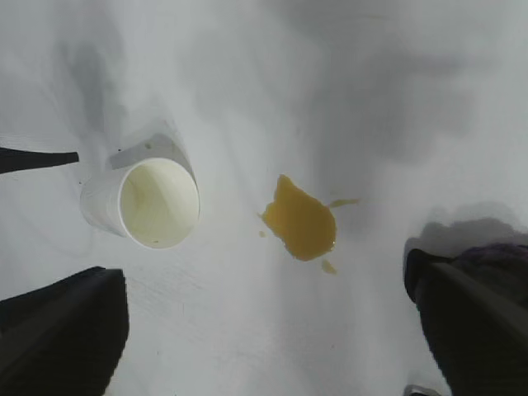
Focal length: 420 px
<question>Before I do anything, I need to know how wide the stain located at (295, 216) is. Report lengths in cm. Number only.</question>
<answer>5.2</answer>
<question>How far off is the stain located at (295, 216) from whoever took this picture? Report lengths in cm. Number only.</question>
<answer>29.1</answer>
